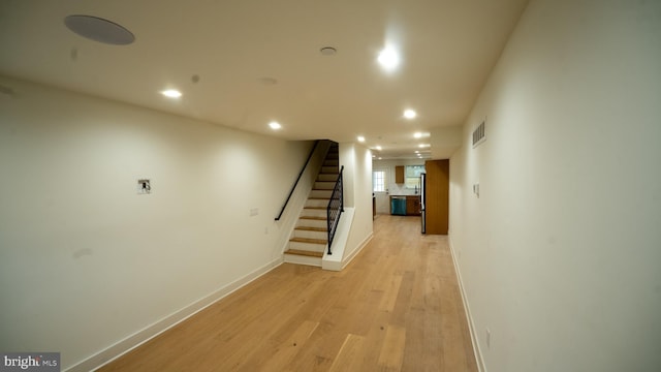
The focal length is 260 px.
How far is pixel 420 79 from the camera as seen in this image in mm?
1966

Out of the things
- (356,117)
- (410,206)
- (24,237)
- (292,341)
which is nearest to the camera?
(24,237)

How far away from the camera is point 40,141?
1976 mm

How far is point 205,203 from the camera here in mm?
3414

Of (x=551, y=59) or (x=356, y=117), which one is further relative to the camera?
(x=356, y=117)

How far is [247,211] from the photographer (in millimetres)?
4195

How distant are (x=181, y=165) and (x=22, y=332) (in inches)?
72.0

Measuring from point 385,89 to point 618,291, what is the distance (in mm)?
1921

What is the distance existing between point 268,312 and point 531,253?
2.96m

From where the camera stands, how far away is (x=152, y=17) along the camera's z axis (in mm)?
1165

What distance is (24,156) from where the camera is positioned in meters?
1.90

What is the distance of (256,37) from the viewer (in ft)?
4.46

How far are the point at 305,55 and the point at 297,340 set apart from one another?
2.60 meters

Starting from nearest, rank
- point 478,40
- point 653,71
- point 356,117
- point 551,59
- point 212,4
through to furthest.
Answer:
point 653,71 → point 551,59 → point 212,4 → point 478,40 → point 356,117

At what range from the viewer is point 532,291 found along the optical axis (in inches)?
42.3

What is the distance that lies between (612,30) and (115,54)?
2157mm

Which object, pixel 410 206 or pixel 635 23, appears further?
pixel 410 206

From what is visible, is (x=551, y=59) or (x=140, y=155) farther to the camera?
(x=140, y=155)

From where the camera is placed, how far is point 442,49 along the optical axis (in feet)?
4.93

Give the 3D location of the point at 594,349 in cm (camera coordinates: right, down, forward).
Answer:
(67, 42, 66)

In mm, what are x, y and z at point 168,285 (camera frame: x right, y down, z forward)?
(-1825, 1125, 2912)

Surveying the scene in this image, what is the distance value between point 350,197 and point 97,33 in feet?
15.0

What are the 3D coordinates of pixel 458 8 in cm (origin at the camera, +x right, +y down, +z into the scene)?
(56, -78, 114)
